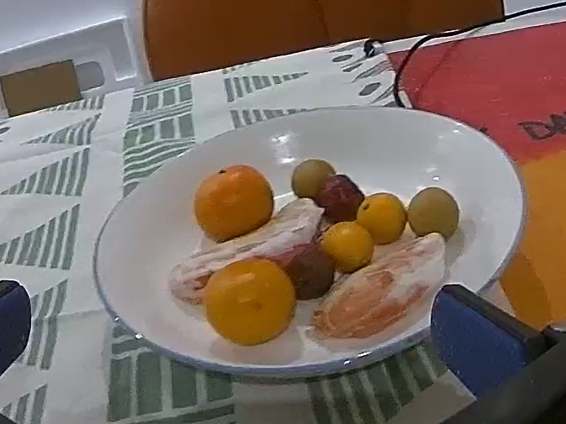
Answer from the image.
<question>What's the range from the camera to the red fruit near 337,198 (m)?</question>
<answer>0.321</answer>
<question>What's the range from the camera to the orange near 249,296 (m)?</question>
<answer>0.255</answer>
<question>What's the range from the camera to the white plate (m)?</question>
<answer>0.350</answer>
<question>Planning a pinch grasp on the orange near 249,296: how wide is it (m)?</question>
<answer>0.038</answer>
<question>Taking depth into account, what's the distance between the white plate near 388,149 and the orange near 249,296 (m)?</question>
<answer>0.140</answer>
